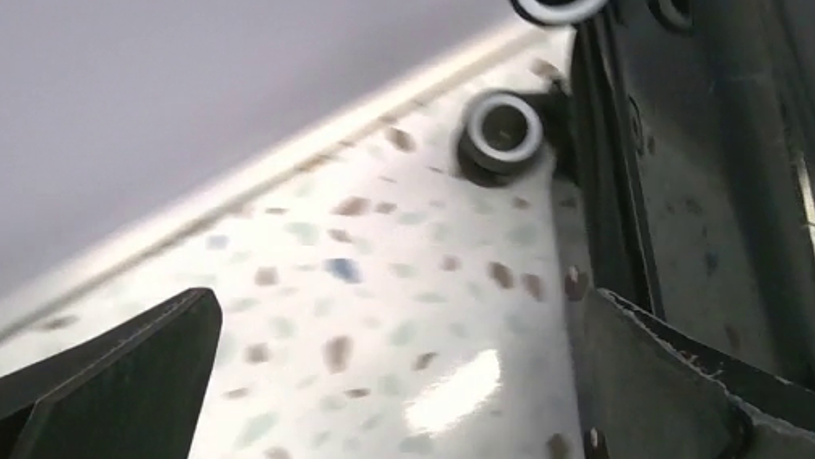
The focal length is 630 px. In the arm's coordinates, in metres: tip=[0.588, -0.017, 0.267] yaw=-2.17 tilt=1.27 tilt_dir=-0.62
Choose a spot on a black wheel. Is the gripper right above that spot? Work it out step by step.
Black wheel: pixel (499, 144)
Going straight down, the gripper lands at: (392, 414)
Offset right in the image ≈ 0.070 m
Offset up in the image ≈ 0.176 m
Image right, in the arm's axes = (cos(yaw), sin(yaw)) = (cos(-2.17), sin(-2.17)) = (-0.564, -0.826)
Image up, in the arm's axes = (-sin(yaw), cos(yaw)) = (0.826, -0.564)
Move = offset right * image right + offset up * image up = 0.070 * (-0.564, -0.826) + 0.176 * (0.826, -0.564) = (0.106, -0.157) m
Target = tip + move = (0.588, -0.017) + (0.106, -0.157) = (0.694, -0.174) m
Distance to move = sqrt(0.106^2 + (-0.157)^2) = 0.189 m
Lined up (within 0.02 m)? 0.189 >= 0.02, so no
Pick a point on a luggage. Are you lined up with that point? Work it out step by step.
Luggage: pixel (739, 130)
Going straight down, the gripper lands at: (392, 414)
Offset right in the image ≈ 0.109 m
Offset up in the image ≈ 0.065 m
Image right, in the arm's axes = (cos(yaw), sin(yaw)) = (cos(-2.17), sin(-2.17)) = (-0.564, -0.826)
Image up, in the arm's axes = (-sin(yaw), cos(yaw)) = (0.826, -0.564)
Move = offset right * image right + offset up * image up = 0.109 * (-0.564, -0.826) + 0.065 * (0.826, -0.564) = (-0.008, -0.127) m
Target = tip + move = (0.588, -0.017) + (-0.008, -0.127) = (0.580, -0.144) m
Distance to move = sqrt((-0.008)^2 + (-0.127)^2) = 0.127 m
Lined up (within 0.02 m)? 0.127 >= 0.02, so no
